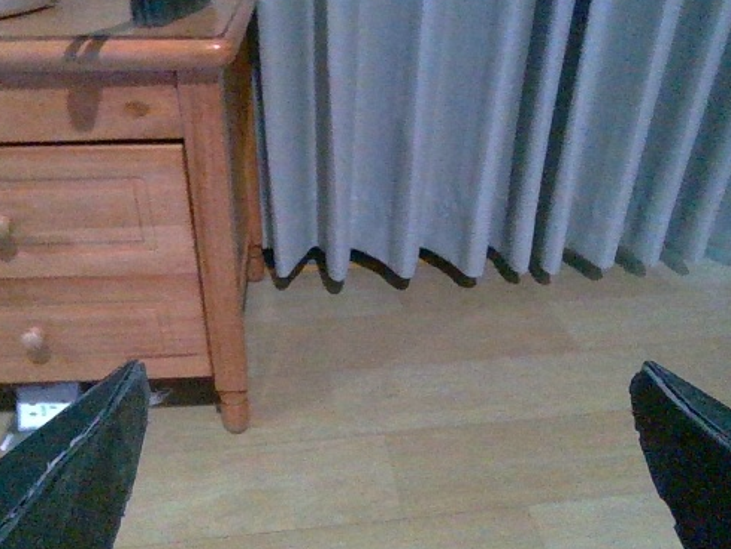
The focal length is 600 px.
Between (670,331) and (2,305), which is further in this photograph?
(670,331)

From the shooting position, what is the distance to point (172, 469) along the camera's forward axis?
741 millimetres

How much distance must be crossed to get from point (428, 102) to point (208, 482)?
0.597 metres

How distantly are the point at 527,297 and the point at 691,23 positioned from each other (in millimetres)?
490

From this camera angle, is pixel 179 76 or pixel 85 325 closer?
pixel 179 76

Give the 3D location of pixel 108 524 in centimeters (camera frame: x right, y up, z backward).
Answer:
(-3.8, -3.7, -8.7)

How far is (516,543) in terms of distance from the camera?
0.680m

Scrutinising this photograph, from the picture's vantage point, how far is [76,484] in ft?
0.255

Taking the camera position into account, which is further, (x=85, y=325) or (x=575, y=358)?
(x=575, y=358)

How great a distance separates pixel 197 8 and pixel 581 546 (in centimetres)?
73.8

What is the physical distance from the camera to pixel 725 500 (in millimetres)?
82

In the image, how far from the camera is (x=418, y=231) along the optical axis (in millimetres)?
965

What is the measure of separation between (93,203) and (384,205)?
481 millimetres

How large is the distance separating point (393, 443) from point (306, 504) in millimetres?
144

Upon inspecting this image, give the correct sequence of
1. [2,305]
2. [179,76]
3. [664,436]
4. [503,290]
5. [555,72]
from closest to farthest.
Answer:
[664,436]
[179,76]
[2,305]
[555,72]
[503,290]

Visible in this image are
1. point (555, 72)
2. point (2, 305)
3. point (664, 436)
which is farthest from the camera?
point (555, 72)

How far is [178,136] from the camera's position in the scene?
54.1 centimetres

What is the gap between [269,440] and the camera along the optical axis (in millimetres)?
790

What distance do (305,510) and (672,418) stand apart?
671 mm

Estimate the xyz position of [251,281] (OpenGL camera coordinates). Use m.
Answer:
(-0.207, -0.012, -1.070)

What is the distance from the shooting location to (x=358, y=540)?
2.212 ft

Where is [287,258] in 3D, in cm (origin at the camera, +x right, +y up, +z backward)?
(-12.5, 2.5, -93.9)

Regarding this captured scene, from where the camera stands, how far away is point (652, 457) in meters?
0.098
